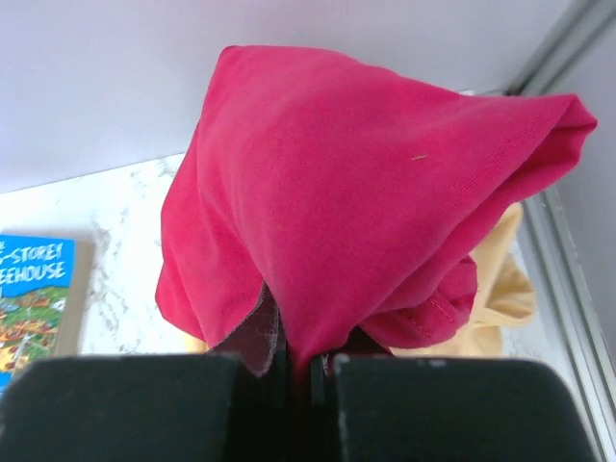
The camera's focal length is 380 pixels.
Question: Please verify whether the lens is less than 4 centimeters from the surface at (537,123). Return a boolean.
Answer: false

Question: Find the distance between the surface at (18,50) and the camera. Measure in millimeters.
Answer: Close to 254 millimeters.

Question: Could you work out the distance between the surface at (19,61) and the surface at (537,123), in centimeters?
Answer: Around 32.4 centimeters, point to point.

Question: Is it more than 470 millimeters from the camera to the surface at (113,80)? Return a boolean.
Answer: false

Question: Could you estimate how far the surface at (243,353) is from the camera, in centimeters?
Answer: Approximately 7.7 centimeters.

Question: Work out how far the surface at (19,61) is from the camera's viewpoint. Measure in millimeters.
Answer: Roughly 263 millimeters.

